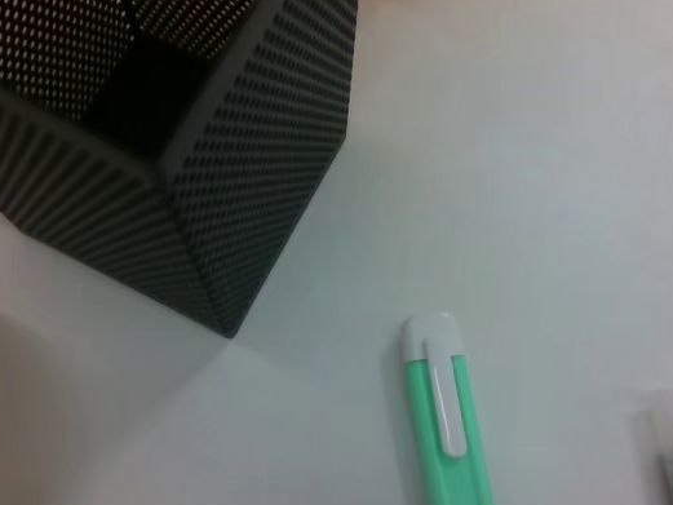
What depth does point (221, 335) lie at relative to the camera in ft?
0.69

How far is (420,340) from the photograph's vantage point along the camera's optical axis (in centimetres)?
21.0

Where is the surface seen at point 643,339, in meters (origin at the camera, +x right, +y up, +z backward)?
(0.081, -0.023, -0.214)

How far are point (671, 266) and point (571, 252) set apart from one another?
0.087 ft

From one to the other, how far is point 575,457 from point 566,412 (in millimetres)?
11

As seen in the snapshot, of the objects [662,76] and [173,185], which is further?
[662,76]

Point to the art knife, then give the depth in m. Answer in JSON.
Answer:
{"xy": [455, 461], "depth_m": 0.194}

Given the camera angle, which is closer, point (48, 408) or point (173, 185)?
point (173, 185)

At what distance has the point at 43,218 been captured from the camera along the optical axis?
183 millimetres

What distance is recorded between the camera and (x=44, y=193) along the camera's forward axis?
15.9 cm

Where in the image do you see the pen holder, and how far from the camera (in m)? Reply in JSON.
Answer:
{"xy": [156, 125], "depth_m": 0.225}

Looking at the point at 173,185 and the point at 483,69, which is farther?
the point at 483,69

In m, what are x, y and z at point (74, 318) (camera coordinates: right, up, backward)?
(-0.071, -0.018, -0.211)

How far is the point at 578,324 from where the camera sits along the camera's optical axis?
214 millimetres

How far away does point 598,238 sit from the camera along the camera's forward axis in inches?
8.78

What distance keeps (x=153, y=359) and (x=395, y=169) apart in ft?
0.28

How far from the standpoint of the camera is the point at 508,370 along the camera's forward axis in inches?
8.26

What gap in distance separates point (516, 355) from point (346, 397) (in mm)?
46

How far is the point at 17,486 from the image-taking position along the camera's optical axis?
0.20 meters
